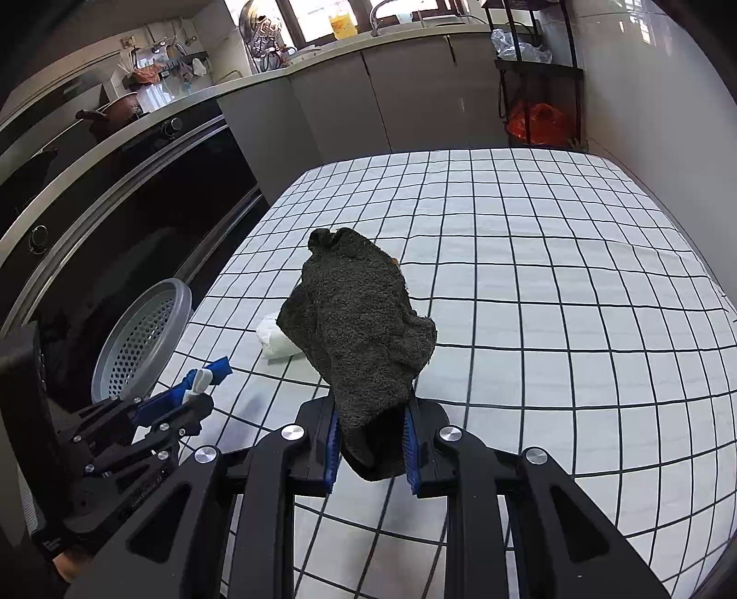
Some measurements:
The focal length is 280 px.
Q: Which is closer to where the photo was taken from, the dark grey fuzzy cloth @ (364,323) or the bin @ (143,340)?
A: Looking at the dark grey fuzzy cloth @ (364,323) and the bin @ (143,340), the camera sits closer to the dark grey fuzzy cloth.
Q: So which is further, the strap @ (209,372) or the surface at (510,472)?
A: Of the pair the strap @ (209,372) and the surface at (510,472), the one farther out is the strap @ (209,372).
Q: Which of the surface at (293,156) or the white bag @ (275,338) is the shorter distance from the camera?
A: Checking the surface at (293,156) against the white bag @ (275,338), the one with less depth is the white bag @ (275,338).
